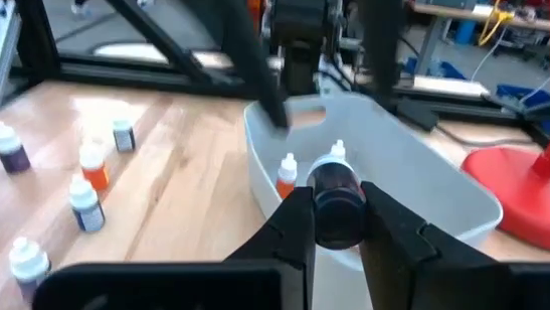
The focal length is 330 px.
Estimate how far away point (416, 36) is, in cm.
318.3
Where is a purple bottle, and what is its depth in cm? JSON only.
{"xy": [12, 153], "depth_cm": 29.2}
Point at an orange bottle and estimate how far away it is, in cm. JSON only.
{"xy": [93, 161], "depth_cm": 28.7}
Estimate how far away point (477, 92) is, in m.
0.586
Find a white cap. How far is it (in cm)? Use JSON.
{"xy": [27, 258], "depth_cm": 19.8}
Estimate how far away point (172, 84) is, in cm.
46.1
